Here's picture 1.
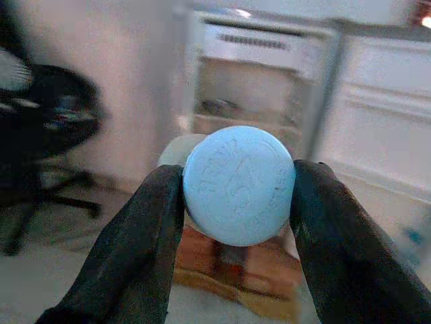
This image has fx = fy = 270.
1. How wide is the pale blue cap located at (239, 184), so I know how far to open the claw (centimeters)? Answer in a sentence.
The pale blue cap located at (239, 184) has a width of 3.7 cm.
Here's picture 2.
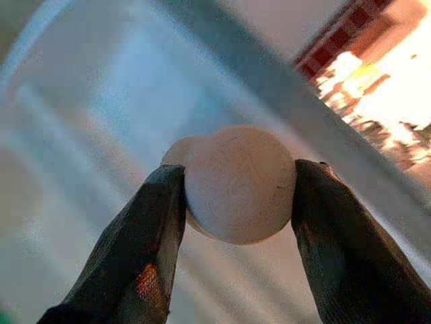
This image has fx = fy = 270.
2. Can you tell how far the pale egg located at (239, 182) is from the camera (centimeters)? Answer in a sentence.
The range from the camera to the pale egg located at (239, 182) is 8.4 cm.
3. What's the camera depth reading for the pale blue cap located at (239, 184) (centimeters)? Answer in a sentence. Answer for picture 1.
The pale blue cap located at (239, 184) lies at roughly 8.9 cm from the camera.
